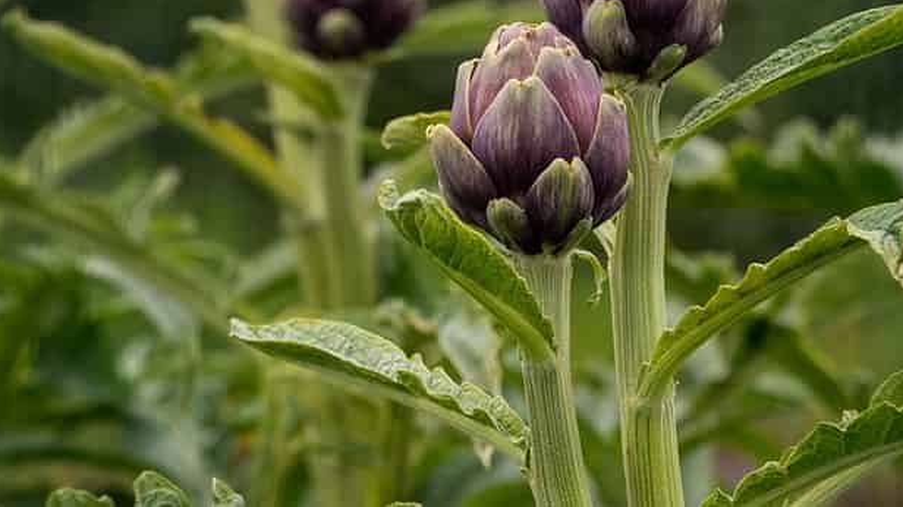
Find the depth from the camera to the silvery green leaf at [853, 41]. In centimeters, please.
Somewhere near 99.6 cm.
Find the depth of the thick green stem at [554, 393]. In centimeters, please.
Somewhere near 103.8 cm.
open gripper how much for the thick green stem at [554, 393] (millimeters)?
17 mm
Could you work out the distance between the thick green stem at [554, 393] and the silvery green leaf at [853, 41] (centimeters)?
Approximately 17.8 cm.
